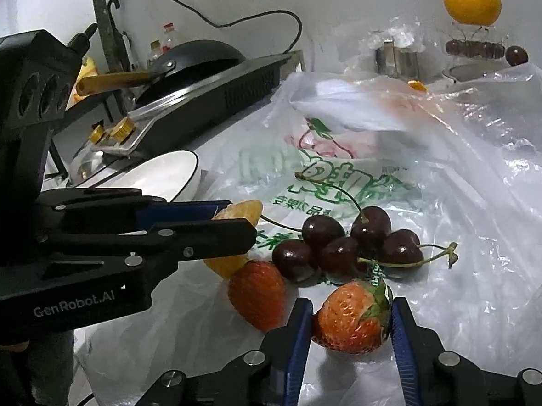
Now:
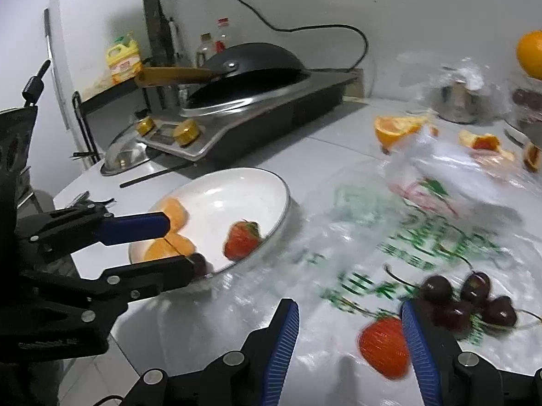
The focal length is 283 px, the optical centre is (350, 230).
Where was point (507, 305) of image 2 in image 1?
[407, 239]
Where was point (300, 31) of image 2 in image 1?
[238, 24]
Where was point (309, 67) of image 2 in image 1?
[250, 57]
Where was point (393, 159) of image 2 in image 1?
[278, 109]
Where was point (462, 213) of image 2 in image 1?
[359, 151]
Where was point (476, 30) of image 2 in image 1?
out of view
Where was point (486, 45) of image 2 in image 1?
[418, 5]
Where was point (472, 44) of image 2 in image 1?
[404, 7]
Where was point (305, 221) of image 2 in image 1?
[213, 190]
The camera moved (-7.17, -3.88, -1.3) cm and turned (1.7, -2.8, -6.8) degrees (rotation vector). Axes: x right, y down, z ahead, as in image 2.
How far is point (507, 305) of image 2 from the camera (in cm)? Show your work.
Same point in image 1: (407, 239)
Lens distortion: too large to triangulate
Depth ≈ 17.1 cm
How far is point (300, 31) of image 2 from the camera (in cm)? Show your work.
Same point in image 1: (238, 24)
Lens distortion: too large to triangulate
Depth ≈ 61.3 cm
